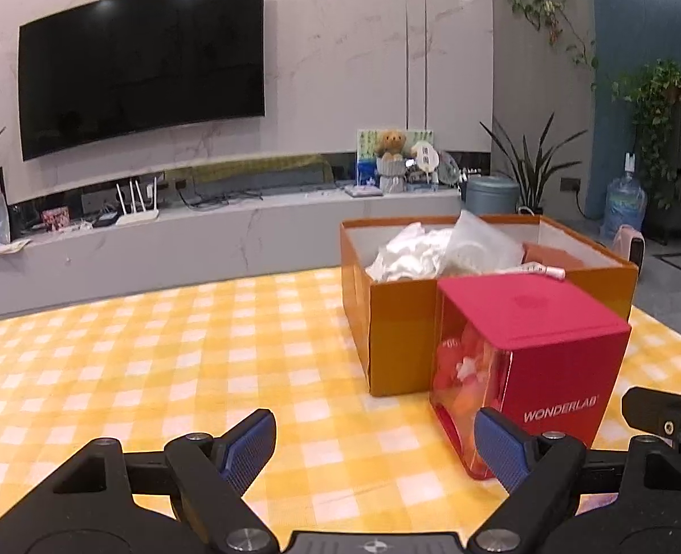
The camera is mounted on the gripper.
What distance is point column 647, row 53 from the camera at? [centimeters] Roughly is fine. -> 200 centimeters or so.
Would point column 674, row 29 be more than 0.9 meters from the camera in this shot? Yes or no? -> yes
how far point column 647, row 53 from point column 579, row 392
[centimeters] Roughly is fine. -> 302 centimeters
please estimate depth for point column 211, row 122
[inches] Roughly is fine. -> 70 inches from the camera.
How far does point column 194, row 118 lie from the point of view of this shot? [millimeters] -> 1678 millimeters or so.
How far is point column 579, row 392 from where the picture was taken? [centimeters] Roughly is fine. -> About 25 centimeters.
